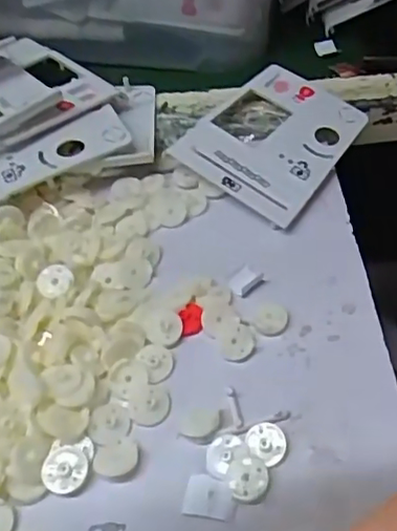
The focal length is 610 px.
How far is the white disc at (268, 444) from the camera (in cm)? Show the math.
Endpoints: (251, 426), (283, 459)
True size ≈ 2.5 cm
Size in pixels = √((283 - 251)² + (459 - 426)²) = 46 px
Depth = focal length · true size / size in pixels = 610 · 2.5 / 46 = 33.2 cm
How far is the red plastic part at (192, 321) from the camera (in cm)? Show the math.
Endpoints: (190, 302), (190, 336)
True size ≈ 2.2 cm
Size in pixels = 336 - 302 = 34 px
Depth = focal length · true size / size in pixels = 610 · 2.2 / 34 = 39.5 cm
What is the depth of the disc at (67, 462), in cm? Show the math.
Endpoints: (59, 440), (59, 495)
True size ≈ 3.0 cm
Size in pixels = 495 - 440 = 55 px
Depth = focal length · true size / size in pixels = 610 · 3.0 / 55 = 33.3 cm
